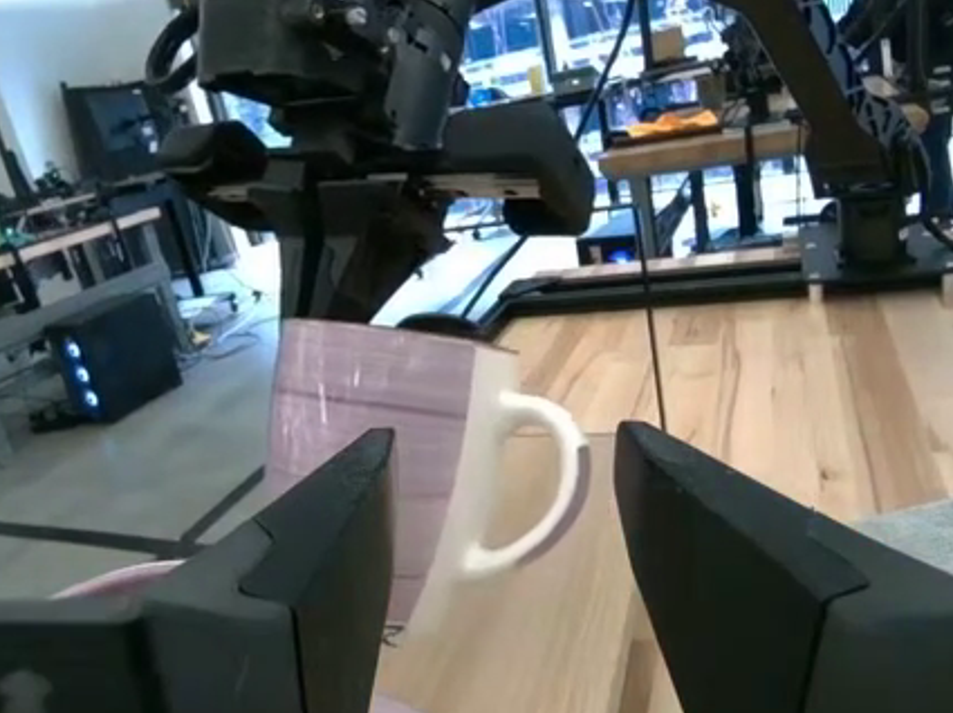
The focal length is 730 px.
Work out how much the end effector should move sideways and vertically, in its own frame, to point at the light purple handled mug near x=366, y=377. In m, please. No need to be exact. left 0.03; down 0.03
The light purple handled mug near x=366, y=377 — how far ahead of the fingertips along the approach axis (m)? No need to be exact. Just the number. 0.10
